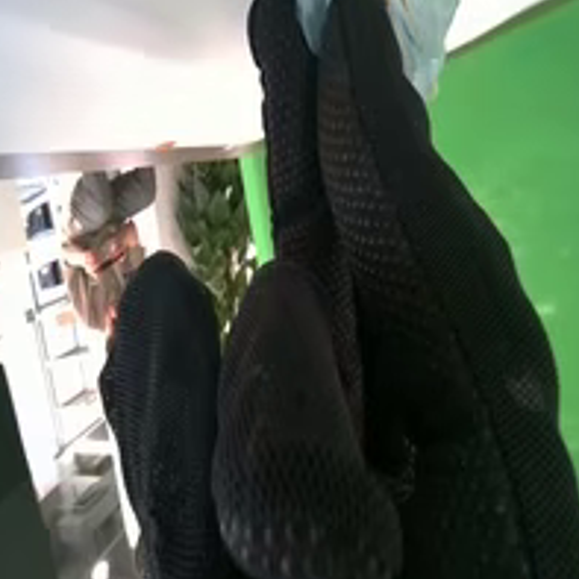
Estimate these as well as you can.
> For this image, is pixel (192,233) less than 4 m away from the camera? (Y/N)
Y
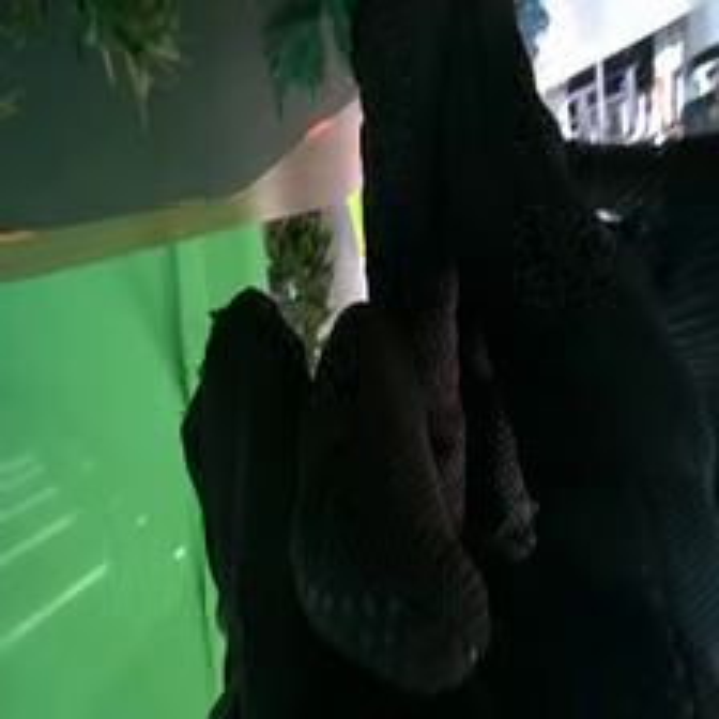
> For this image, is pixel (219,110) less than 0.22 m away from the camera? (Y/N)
Y
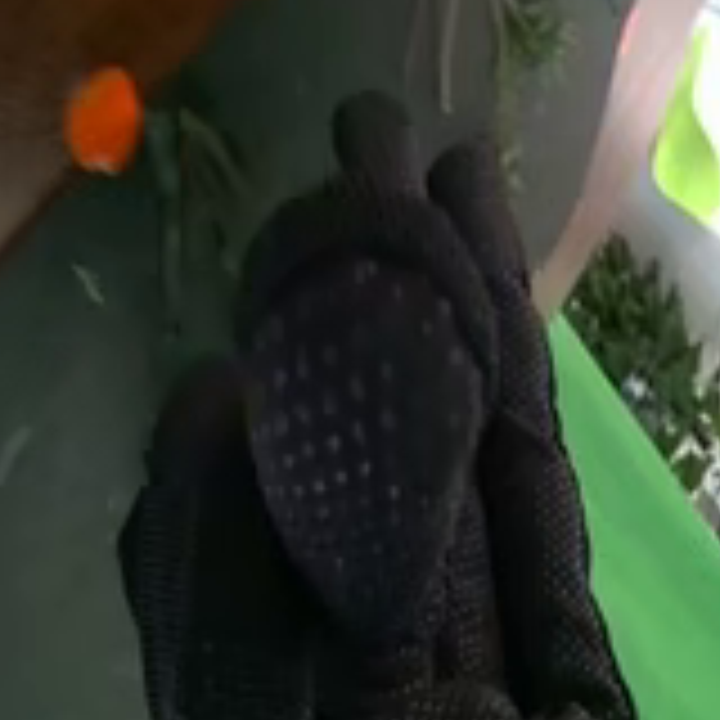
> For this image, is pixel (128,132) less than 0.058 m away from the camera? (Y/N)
N
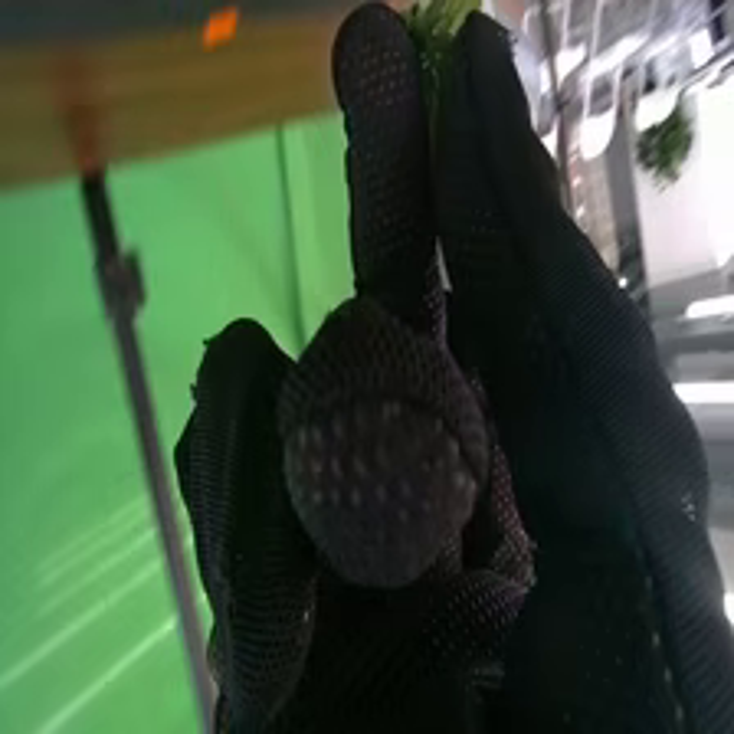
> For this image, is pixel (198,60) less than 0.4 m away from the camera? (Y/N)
Y
